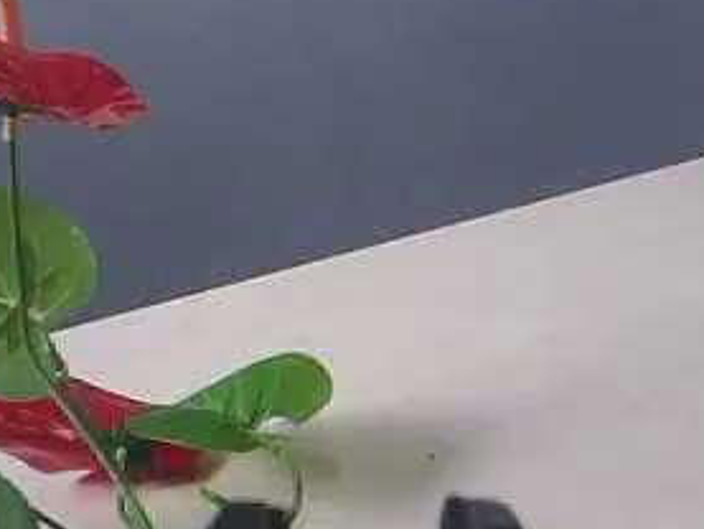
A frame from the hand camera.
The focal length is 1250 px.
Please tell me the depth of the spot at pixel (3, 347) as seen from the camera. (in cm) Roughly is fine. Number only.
45
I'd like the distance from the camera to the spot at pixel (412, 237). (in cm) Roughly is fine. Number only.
70
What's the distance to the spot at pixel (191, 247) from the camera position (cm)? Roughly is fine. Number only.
102
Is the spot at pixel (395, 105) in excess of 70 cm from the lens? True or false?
true
